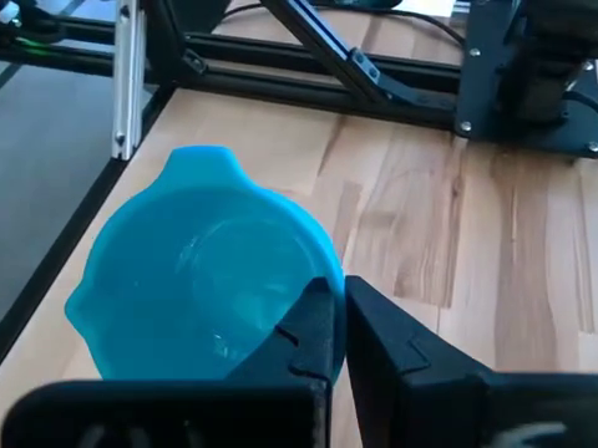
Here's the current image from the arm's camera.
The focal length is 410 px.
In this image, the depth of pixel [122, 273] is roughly 11 centimetres.
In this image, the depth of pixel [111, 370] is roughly 11 centimetres.
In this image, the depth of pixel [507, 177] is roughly 36 centimetres.
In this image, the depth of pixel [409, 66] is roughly 42 centimetres.
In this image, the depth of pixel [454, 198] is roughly 36 centimetres.
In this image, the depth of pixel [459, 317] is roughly 30 centimetres.
